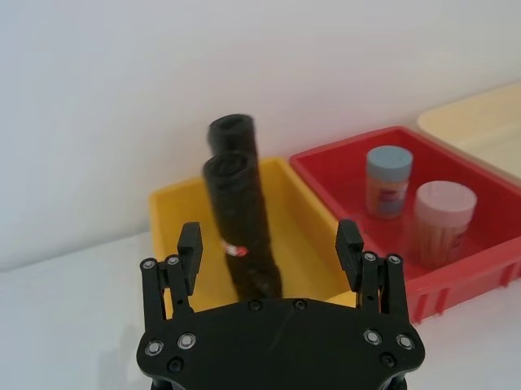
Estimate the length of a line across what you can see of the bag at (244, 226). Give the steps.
Real size: about 4.2 cm
Edges: (219, 232), (267, 222)
Size in pixels = sqrt((267 - 219)^2 + (232 - 222)^2) = 49 px
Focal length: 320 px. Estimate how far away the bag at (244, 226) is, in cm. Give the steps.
Distance = focal length * real size / size in pixels = 320 * 4.2 / 49 = 27.4 cm
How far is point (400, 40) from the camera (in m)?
0.428
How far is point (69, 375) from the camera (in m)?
0.298
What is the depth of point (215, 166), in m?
0.250
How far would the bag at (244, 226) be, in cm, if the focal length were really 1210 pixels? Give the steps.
Distance = focal length * real size / size in pixels = 1210 * 4.2 / 49 = 103.7 cm
